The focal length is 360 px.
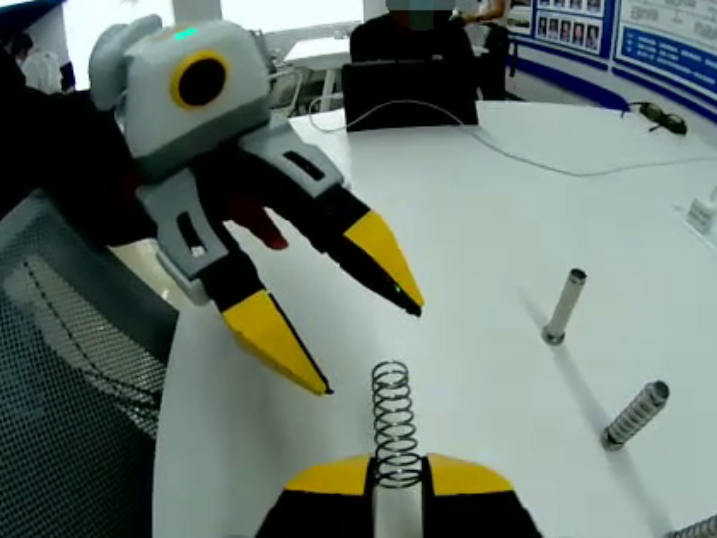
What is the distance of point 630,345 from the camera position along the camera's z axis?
0.663 ft

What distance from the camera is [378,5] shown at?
11.728ft

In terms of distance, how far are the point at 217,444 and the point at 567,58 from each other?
3.599 metres

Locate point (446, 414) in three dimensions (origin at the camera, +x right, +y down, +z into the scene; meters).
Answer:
(0.049, 0.083, 0.190)

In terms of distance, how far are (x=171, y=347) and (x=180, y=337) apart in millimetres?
11

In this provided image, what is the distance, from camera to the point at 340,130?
22.88 inches

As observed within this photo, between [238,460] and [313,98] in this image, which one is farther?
[313,98]

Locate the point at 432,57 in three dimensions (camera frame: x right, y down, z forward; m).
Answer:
(0.192, -0.604, 0.878)

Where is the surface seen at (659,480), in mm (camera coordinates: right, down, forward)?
(171, 123, 125)

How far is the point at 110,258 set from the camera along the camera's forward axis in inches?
9.17

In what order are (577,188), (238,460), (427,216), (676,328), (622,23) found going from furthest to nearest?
(622,23), (577,188), (427,216), (676,328), (238,460)

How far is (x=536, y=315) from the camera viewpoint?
0.237 meters

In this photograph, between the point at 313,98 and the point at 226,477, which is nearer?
the point at 226,477

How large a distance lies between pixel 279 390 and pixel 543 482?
166mm

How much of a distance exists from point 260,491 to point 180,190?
0.159 meters

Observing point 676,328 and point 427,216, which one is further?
point 427,216

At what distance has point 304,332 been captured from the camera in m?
0.250

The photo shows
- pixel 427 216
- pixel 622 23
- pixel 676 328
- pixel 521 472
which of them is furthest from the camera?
pixel 622 23

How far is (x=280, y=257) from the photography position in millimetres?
321

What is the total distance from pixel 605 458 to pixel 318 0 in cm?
477.2

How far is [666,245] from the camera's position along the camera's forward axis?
283 millimetres

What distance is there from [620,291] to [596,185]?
0.698 ft

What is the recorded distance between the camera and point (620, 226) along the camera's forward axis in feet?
1.029
